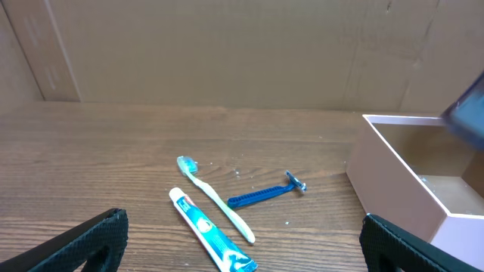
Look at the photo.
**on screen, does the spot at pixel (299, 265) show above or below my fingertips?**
Below.

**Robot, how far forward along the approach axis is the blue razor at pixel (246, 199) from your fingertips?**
About 185 mm.

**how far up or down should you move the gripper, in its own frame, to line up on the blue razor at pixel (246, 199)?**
146 mm down.

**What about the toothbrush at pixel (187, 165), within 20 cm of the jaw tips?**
No.

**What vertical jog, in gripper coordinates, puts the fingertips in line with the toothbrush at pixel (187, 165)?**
136 mm down.

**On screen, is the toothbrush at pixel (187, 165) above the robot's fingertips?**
Yes.

